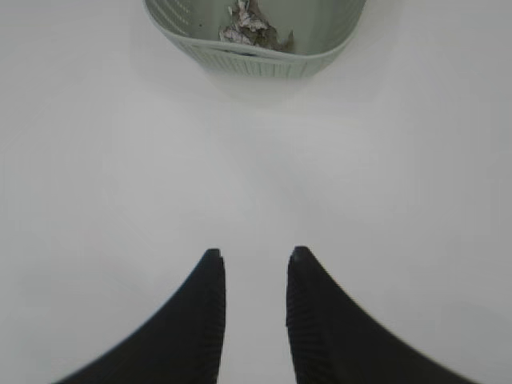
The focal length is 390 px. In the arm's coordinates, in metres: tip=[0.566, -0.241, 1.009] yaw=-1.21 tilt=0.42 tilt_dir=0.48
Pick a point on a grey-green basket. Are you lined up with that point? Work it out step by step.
Grey-green basket: pixel (263, 61)
Going straight down, the gripper lands at: (263, 203)
Gap right in the image: about 0.002 m
Gap up in the image: about 0.103 m
Image right, in the arm's axes = (cos(yaw), sin(yaw)) = (cos(-1.21), sin(-1.21)) = (0.353, -0.936)
Image up, in the arm's axes = (-sin(yaw), cos(yaw)) = (0.936, 0.353)
Move = gap right * image right + gap up * image up = 0.002 * (0.353, -0.936) + 0.103 * (0.936, 0.353) = (0.097, 0.034) m
Target = tip + move = (0.566, -0.241) + (0.097, 0.034) = (0.663, -0.207) m
Length of the move = sqrt(0.097^2 + 0.034^2) = 0.103 m
Lined up (within 0.02 m)? 0.103 >= 0.02, so no
